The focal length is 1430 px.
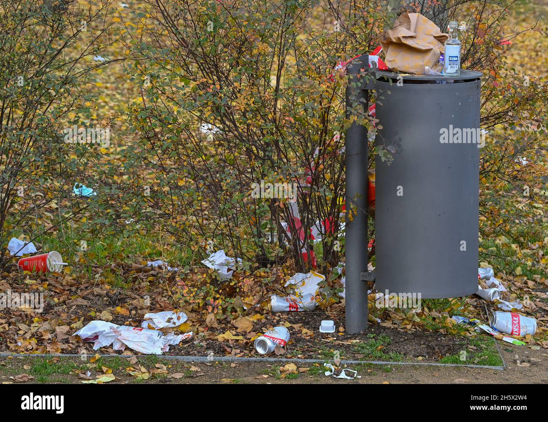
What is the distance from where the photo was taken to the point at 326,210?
942 centimetres

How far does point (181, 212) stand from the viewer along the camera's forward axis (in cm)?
927

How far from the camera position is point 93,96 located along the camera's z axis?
966cm

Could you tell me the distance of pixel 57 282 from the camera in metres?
10.2

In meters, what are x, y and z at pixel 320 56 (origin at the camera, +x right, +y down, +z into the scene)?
(0.30, -1.00, 9.28)

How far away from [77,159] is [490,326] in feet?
9.99

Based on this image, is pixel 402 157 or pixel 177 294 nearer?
pixel 402 157

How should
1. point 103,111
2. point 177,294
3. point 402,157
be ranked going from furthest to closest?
1. point 103,111
2. point 177,294
3. point 402,157

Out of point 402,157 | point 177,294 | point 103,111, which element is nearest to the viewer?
point 402,157

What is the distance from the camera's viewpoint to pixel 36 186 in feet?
33.4

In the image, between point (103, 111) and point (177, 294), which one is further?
point (103, 111)

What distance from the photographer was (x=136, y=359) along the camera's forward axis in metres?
8.12

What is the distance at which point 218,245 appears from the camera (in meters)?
9.82

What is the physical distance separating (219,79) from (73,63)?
5.27ft

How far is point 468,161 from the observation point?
308 inches

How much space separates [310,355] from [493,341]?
4.07 feet

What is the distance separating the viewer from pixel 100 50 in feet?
35.8

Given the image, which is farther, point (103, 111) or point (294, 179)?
point (103, 111)

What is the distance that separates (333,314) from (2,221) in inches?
100

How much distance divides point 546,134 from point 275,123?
10.9 ft

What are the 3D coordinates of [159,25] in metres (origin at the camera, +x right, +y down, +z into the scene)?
(-0.72, -1.17, 9.05)

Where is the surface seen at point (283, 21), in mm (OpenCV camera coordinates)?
(59, -1120, 8484)

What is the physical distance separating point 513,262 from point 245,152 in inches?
128
